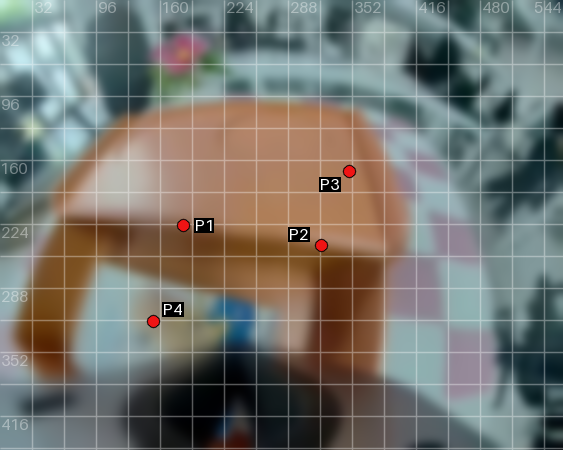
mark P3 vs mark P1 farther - Mark P3
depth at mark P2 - 83 mm
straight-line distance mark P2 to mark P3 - 55 mm
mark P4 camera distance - 87 mm
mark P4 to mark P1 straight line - 71 mm
